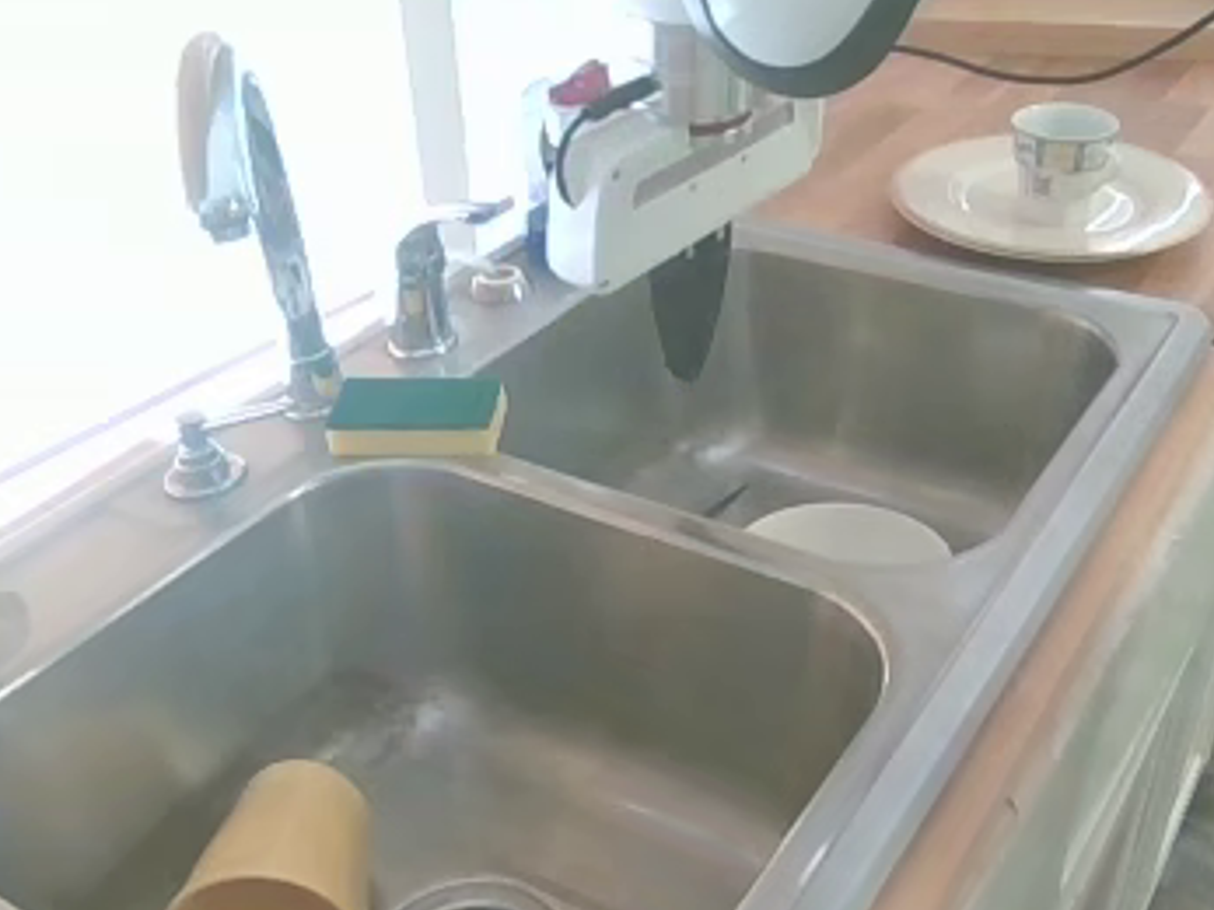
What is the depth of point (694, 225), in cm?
72.6
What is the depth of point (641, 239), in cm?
69.4
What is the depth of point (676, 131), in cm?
68.3
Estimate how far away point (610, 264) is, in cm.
68.1
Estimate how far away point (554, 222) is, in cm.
67.7
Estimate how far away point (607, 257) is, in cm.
67.6
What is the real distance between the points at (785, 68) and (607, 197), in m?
0.138
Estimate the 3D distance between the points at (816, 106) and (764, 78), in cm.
22.0
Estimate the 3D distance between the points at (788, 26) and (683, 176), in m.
0.180
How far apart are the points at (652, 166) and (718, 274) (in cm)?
11.4
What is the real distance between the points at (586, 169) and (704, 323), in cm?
15.6
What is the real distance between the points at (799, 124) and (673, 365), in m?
0.154
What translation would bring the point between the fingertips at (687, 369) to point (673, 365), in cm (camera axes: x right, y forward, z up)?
-0.8, -0.6, 0.2
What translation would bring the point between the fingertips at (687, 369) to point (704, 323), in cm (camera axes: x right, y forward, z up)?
1.0, -2.6, 2.4
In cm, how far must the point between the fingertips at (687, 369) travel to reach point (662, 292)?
6.1
